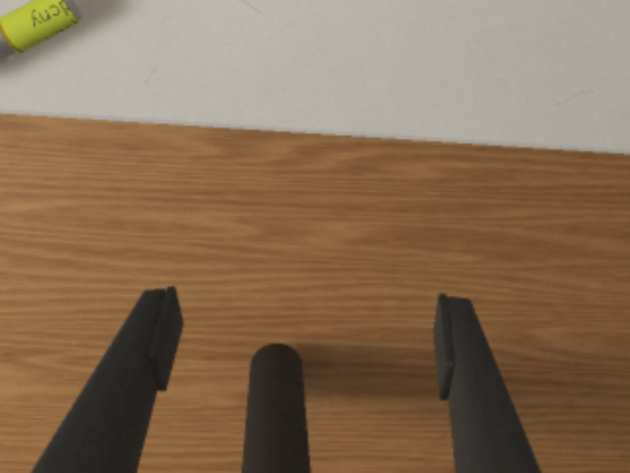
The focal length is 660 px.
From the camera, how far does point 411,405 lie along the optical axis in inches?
47.00

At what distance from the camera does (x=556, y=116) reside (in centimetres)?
28.3

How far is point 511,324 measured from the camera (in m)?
1.161

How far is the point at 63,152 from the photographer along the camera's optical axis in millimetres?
1035

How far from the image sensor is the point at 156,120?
275mm

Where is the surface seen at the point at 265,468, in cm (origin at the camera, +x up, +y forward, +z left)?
(-28.0, 81.3, 5.9)

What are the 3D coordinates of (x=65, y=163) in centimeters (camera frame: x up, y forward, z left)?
(11.4, 104.0, 38.6)

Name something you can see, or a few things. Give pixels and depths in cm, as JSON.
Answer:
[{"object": "battery", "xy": [12, 34], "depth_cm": 24.9}]

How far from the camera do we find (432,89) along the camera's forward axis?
27.7cm

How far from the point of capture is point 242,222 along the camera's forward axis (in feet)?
3.551

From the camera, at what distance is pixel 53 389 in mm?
1145

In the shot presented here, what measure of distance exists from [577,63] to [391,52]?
0.081 metres
